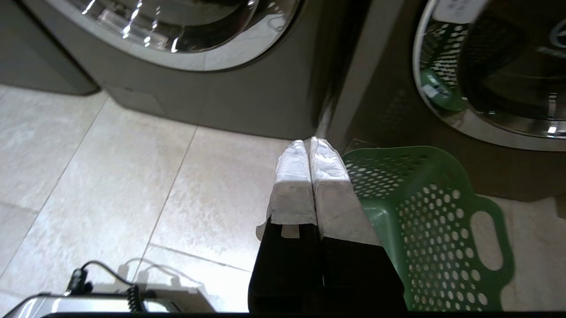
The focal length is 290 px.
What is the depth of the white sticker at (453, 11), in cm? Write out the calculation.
Physical size ≈ 5.5 cm
Endpoints: (434, 11), (479, 11)
Size in pixels = 479 - 434 = 45 px
Distance from the camera = focal length × physical size / size in pixels = 290 × 5.5 / 45 = 35.4 cm
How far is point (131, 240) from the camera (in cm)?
78.5
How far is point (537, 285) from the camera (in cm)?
72.5
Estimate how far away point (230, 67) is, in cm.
61.8
